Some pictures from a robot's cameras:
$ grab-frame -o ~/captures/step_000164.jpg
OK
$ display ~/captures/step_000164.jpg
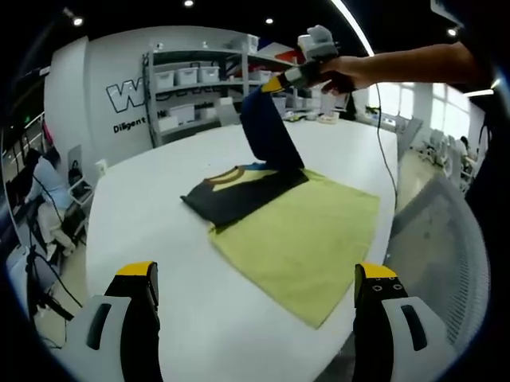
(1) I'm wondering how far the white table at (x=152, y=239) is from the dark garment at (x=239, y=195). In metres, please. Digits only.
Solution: 0.225
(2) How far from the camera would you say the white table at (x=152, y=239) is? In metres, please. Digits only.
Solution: 0.287
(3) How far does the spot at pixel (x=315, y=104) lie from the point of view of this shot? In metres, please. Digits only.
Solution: 4.395
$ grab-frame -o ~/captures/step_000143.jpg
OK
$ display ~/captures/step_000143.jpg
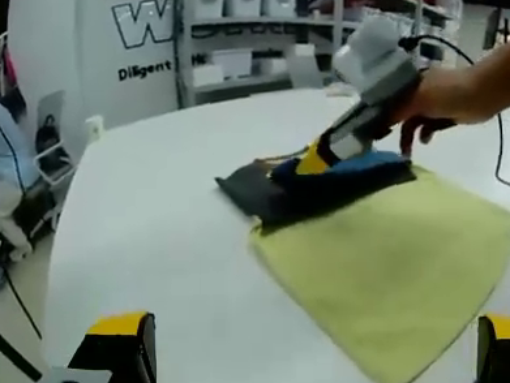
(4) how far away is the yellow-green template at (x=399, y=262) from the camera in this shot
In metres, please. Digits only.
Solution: 0.268
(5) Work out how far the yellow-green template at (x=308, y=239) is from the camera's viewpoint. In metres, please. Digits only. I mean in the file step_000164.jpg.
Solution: 0.285
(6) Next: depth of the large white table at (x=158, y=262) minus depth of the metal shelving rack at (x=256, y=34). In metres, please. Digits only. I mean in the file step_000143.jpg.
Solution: -2.332
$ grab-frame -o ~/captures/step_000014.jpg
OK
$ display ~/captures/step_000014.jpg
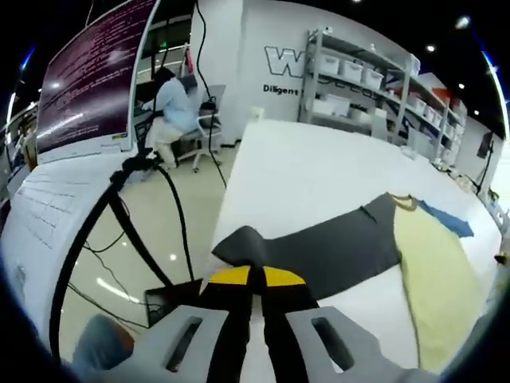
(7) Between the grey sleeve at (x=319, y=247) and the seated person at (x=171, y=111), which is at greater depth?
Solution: seated person
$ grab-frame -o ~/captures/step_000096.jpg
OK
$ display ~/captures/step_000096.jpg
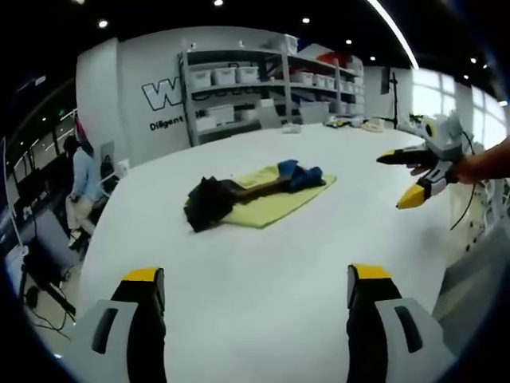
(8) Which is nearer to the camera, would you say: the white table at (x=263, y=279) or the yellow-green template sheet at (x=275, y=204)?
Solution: white table
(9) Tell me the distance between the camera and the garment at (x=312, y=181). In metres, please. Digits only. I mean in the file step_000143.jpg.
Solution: 0.410
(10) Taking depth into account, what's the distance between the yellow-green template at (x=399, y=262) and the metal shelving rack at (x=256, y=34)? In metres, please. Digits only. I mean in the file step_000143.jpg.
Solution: 2.963
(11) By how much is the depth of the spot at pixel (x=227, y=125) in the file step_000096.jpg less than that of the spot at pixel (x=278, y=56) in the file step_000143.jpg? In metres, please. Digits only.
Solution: 0.790
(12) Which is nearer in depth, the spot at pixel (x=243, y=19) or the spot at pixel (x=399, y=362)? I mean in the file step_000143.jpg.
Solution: spot at pixel (x=399, y=362)
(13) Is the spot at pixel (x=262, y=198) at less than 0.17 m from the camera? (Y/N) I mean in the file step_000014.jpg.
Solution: N.
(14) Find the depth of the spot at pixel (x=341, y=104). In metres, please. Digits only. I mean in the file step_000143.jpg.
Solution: 0.985
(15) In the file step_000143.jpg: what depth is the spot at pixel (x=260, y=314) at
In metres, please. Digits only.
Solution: 0.239
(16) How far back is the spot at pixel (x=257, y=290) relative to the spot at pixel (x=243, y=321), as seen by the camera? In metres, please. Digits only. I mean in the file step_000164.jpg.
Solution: 0.040
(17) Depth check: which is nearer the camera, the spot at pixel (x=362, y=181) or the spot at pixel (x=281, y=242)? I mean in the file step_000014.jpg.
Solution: spot at pixel (x=281, y=242)
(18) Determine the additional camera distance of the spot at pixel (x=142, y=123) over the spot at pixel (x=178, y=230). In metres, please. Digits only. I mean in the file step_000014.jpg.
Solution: 0.200
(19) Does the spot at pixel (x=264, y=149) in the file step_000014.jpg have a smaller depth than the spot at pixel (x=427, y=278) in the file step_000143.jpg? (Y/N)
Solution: N.
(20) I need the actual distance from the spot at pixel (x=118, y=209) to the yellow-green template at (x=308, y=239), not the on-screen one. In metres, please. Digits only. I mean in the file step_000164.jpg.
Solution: 0.507
